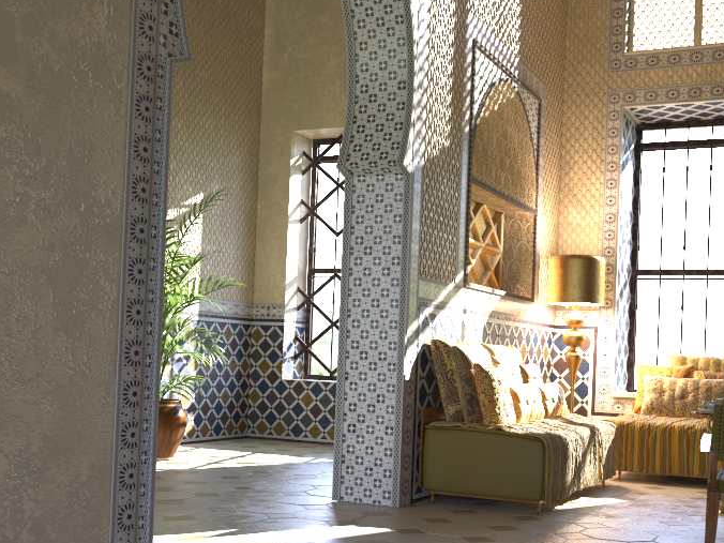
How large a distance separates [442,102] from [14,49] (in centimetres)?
540

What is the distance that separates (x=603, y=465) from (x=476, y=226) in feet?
10.2

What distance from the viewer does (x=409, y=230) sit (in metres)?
8.82

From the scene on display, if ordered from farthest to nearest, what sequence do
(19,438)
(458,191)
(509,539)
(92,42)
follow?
(458,191) > (509,539) > (92,42) > (19,438)

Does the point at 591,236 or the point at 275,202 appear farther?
the point at 275,202

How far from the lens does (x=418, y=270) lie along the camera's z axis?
29.8ft

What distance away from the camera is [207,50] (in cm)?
1463

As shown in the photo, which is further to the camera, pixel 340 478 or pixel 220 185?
pixel 220 185

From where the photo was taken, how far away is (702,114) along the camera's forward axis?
13.2 meters

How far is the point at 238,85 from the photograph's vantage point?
1534 cm

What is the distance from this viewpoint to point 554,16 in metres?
13.1

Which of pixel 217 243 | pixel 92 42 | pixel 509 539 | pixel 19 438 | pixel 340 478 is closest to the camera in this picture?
pixel 19 438

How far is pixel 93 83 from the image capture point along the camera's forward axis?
533 cm

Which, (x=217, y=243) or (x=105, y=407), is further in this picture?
(x=217, y=243)

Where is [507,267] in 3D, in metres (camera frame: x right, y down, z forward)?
(1.85, -0.05, 12.02)

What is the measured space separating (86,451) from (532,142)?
27.3ft

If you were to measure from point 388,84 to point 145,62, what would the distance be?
12.3 ft

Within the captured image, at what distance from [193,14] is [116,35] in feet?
30.4

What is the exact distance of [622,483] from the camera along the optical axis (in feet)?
36.0

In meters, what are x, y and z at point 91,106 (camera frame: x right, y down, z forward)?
(-1.45, -0.88, 5.31)

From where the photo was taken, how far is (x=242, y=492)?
9.35 metres

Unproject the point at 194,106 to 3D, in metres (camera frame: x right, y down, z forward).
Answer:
(-2.44, -2.40, 14.35)

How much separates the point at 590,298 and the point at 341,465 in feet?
15.1
